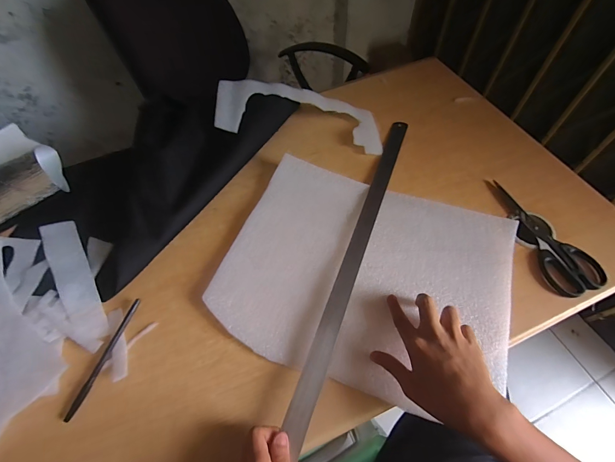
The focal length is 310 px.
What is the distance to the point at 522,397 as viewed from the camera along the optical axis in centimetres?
104.2

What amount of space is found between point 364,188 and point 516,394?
1.038m

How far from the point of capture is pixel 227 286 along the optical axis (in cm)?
42.7

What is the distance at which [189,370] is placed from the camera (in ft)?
1.251

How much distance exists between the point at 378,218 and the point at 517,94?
2.824 feet

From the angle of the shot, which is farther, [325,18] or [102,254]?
[325,18]

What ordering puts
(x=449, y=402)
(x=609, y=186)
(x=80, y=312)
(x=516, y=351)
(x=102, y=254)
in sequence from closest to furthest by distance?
(x=449, y=402) < (x=80, y=312) < (x=102, y=254) < (x=609, y=186) < (x=516, y=351)

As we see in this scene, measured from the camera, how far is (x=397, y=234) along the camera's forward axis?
46.5 cm

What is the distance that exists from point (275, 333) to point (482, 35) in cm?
115.9

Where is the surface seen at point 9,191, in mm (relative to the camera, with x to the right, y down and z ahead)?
(-459, -61, 473)

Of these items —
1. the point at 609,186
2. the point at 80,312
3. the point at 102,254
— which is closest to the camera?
the point at 80,312

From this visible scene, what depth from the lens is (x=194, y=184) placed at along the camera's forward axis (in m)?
0.488

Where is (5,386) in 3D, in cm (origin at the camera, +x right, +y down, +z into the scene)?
(-36.5, 18.7, 37.1)

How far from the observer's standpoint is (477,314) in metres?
0.401

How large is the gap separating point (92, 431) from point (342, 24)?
1.334 m

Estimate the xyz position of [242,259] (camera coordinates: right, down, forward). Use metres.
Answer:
(-0.094, 0.042, 0.448)

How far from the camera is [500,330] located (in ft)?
1.269

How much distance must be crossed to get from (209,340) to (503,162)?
1.792 feet

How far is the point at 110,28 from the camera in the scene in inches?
25.45

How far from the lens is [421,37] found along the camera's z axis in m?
1.229

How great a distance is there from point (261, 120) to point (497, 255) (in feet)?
1.442

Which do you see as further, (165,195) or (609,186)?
(609,186)

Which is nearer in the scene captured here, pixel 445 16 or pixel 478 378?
pixel 478 378
